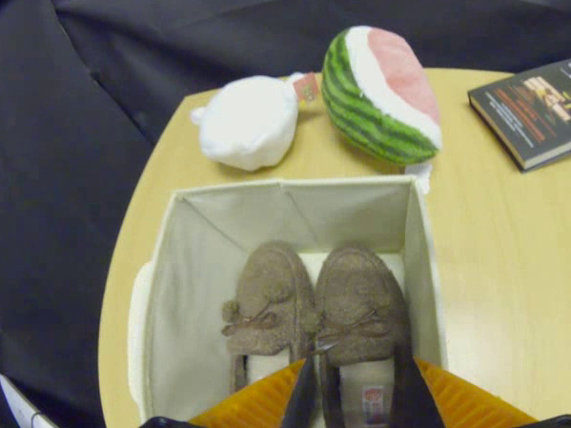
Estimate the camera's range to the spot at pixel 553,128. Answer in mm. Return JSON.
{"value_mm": 290}
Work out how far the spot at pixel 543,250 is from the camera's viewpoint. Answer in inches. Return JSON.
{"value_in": 10.4}
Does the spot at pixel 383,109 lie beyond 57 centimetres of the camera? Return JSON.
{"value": false}
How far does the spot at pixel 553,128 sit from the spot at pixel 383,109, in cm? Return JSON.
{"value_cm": 25.7}
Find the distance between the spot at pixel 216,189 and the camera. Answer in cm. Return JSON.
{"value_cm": 23.9}
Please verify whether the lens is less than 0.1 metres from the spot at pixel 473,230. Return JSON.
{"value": false}
